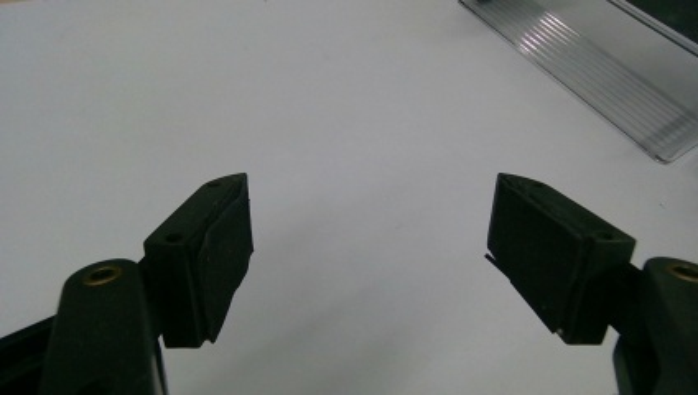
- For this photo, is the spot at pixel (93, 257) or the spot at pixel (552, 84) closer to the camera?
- the spot at pixel (93, 257)
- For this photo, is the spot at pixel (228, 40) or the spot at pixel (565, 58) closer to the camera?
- the spot at pixel (228, 40)
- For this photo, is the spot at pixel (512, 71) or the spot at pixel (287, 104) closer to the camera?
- the spot at pixel (287, 104)
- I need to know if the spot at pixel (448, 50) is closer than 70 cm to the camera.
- yes
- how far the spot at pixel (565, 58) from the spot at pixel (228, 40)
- roughly 31.5 cm
